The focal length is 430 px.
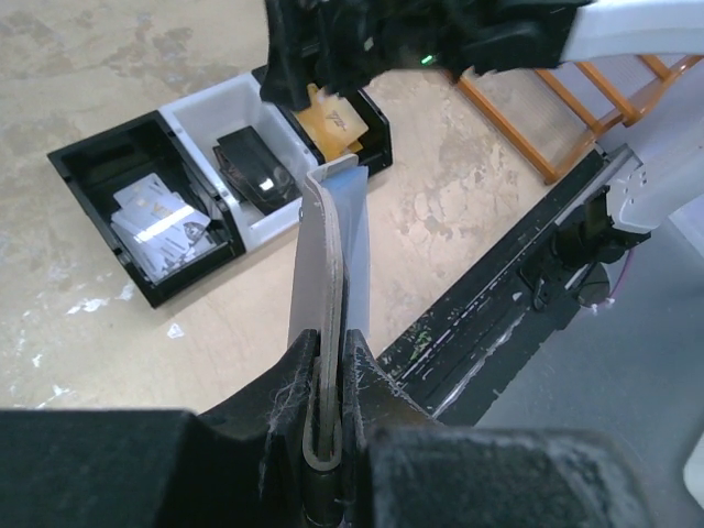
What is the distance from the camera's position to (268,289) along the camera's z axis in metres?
0.529

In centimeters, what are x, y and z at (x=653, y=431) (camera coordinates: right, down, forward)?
(44.7, 24.7, 63.8)

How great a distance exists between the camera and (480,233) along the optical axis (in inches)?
25.72

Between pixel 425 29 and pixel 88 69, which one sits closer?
pixel 425 29

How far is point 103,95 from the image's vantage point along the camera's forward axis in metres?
0.536

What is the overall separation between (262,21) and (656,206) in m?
0.593

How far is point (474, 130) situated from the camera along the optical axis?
27.94 inches

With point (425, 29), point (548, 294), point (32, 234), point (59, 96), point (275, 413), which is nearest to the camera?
point (275, 413)

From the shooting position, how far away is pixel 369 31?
0.343 metres

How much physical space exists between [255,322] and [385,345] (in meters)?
0.168

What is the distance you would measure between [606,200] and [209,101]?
51.6 cm

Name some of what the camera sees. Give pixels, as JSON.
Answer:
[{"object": "holder", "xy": [326, 248]}]

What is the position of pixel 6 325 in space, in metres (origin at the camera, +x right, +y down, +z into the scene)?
(-0.362, 0.059, 0.435)

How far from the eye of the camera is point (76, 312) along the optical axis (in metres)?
0.457

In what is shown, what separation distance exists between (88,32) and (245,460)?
27.42 inches

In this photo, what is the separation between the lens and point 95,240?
19.06 inches

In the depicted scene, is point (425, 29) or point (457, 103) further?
point (457, 103)

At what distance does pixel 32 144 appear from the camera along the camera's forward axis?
0.494m
